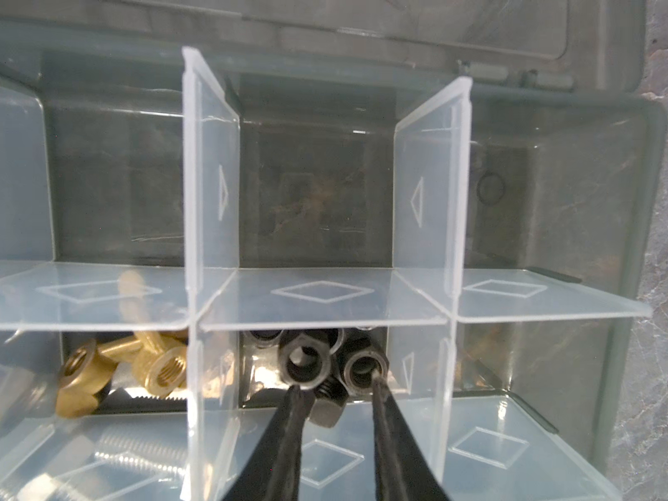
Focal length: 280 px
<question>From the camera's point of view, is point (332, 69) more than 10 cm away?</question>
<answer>no</answer>
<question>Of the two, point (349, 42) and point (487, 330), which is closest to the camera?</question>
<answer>Point (349, 42), I think.</answer>
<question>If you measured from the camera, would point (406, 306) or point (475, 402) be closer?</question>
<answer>Looks like point (406, 306).</answer>
